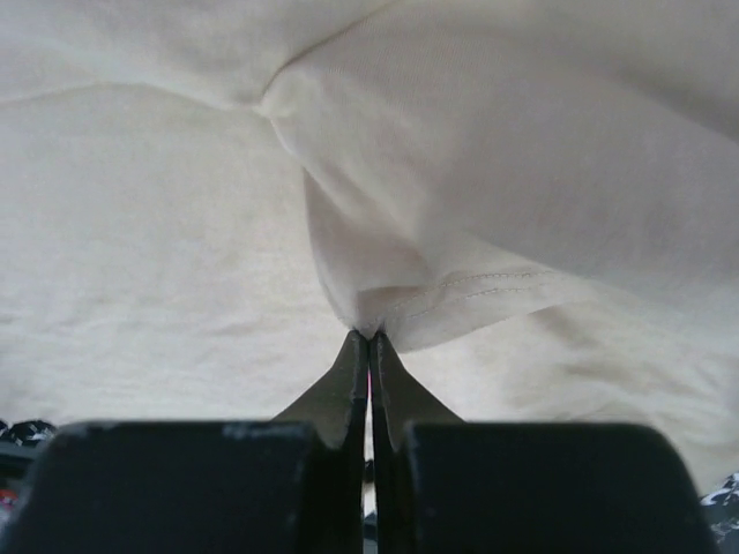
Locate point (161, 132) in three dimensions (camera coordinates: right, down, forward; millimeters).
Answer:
(-75, -53, 158)

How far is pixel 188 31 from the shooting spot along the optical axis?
129 mm

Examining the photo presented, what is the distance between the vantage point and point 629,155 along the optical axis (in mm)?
138

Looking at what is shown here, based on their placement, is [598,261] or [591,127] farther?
[598,261]

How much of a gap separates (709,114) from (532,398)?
5.68 inches

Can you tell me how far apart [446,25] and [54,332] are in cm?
26.3

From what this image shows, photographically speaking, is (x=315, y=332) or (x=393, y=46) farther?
(x=315, y=332)

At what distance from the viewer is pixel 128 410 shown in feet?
1.001

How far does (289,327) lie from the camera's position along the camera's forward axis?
0.218m

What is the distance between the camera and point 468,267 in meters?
0.172

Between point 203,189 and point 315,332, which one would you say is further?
point 315,332

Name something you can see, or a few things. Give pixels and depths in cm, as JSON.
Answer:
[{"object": "tan t-shirt", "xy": [462, 300], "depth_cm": 18.1}]

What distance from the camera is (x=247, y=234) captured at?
0.602 feet

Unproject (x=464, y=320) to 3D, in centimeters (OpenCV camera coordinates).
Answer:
(3.8, 1.6, 18.9)

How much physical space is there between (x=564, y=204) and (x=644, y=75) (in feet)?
0.140

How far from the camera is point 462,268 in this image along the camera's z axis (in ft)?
0.565

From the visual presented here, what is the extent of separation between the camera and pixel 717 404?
0.678ft

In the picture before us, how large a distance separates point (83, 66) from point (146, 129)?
25mm
